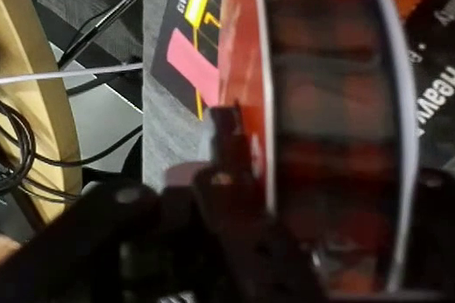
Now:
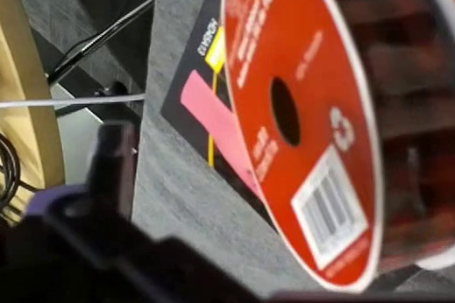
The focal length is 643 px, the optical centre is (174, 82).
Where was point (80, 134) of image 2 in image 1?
[98, 108]
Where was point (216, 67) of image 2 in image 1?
[196, 23]
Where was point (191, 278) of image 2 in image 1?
on the gripper
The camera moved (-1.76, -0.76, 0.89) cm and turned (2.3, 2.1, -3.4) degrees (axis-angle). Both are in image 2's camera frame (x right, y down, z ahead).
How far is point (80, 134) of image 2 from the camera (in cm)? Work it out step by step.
Same point in image 1: (98, 108)
Lens distortion: small
Corrected for the turn = (98, 108) rotated by (-2.3, -2.1, 3.4) degrees = (72, 129)
Parallax in x = 72 - 80 = -8 px, too small to triangulate
Depth by eye: about 171.8 cm
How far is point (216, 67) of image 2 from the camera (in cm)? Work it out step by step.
Same point in image 1: (196, 23)
Lens distortion: small
Corrected for the turn = (196, 23) rotated by (-2.3, -2.1, 3.4) degrees = (175, 50)
Parallax in x = 175 - 216 = -41 px
Pixels from centre = 175 - 174 = 1 px
Depth = (focal length * move right - pixels from centre * move ahead) / parallax = (643 * (-1.76) - 1 * 0.89) / (-41) = (-1131.68 - 0.89) / (-41) = -1132.57 / (-41) = 27.6 cm
